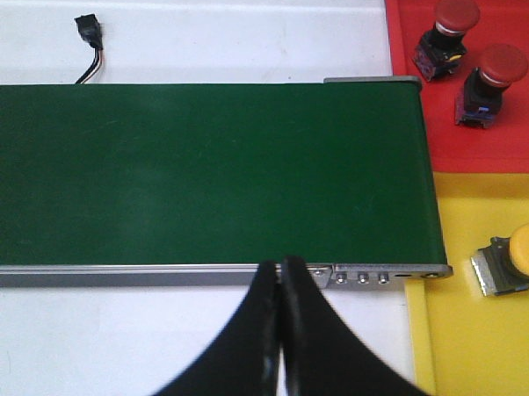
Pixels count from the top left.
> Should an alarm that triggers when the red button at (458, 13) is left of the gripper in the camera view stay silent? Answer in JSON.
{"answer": "yes"}
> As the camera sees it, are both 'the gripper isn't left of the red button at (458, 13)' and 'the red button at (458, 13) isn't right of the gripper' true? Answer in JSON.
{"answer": "no"}
